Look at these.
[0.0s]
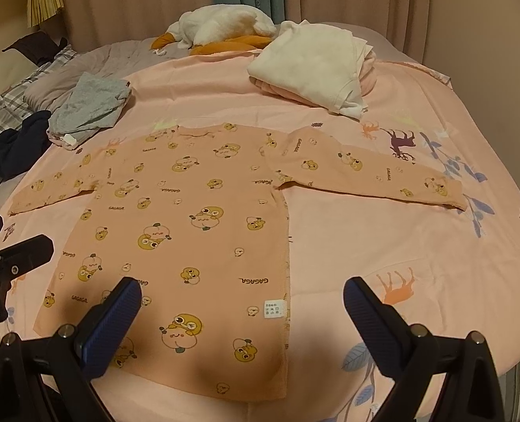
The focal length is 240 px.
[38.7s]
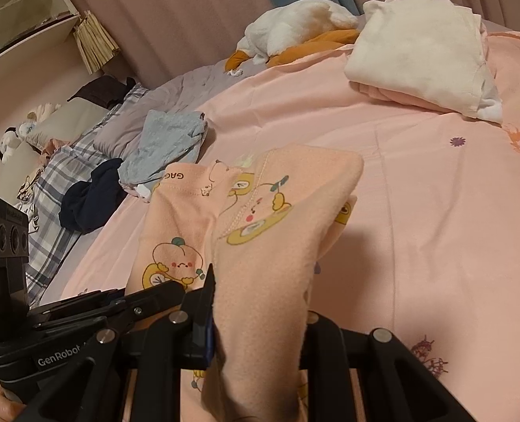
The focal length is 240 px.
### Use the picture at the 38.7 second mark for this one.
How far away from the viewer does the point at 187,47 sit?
114.8 cm

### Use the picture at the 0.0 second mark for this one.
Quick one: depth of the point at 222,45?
61.0 cm

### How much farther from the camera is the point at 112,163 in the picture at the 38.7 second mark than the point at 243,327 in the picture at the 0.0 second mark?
38.3 cm

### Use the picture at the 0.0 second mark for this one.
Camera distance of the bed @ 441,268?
29.3 cm

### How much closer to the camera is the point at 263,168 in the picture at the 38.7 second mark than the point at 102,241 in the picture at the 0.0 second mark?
20.5 cm

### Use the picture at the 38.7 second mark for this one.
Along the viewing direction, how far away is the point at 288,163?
11.5 cm

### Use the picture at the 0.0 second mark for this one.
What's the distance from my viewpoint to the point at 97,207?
38.5 cm

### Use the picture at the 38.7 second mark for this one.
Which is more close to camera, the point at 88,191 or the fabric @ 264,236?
The fabric @ 264,236

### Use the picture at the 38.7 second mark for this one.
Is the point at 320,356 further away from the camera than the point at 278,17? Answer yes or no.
No

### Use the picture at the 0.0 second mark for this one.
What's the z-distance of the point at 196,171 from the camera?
42.8 cm

